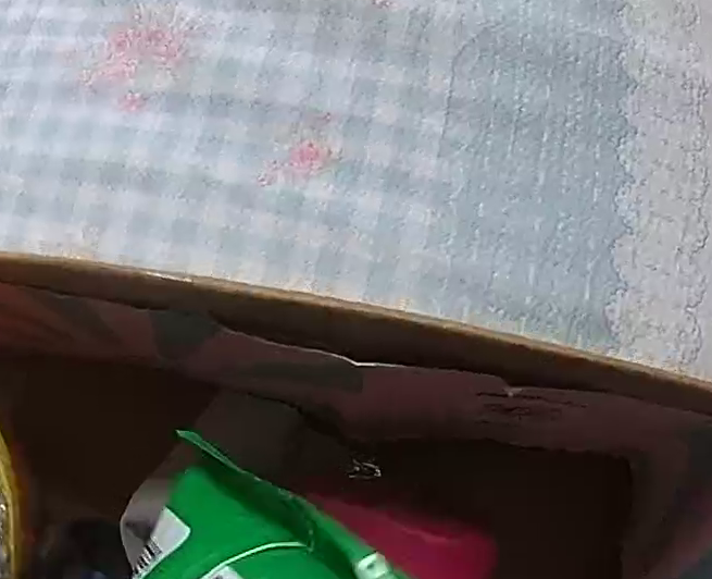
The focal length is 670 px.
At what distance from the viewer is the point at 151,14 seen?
0.261 metres

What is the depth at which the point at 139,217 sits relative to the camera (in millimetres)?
238

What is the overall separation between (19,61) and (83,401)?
0.527 ft

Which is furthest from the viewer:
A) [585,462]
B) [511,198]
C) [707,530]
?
[511,198]

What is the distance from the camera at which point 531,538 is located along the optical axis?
196mm

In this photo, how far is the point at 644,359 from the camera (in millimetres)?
216

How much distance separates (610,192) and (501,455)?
0.332 feet

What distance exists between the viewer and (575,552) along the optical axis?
193 millimetres

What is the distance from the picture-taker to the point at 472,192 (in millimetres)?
231

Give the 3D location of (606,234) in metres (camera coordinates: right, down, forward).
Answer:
(0.088, -0.022, 0.225)

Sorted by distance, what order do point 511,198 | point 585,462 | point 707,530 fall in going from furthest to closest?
point 511,198
point 585,462
point 707,530

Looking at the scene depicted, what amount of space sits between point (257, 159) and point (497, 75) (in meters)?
0.096

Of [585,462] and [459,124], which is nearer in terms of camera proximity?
[585,462]

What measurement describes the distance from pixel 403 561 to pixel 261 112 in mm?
166

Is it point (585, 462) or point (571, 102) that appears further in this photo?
point (571, 102)

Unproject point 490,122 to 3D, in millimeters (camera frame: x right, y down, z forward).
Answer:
(50, -61, 237)

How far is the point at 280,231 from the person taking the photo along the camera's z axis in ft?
0.765

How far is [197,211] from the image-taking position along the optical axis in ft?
0.778

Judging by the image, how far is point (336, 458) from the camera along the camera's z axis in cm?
20.0

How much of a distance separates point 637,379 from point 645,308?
0.105 m

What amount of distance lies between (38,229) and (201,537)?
17.9 cm

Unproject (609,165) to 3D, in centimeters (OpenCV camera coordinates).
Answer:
(9.3, -4.7, 23.0)

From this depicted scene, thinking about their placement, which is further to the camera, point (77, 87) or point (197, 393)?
point (77, 87)
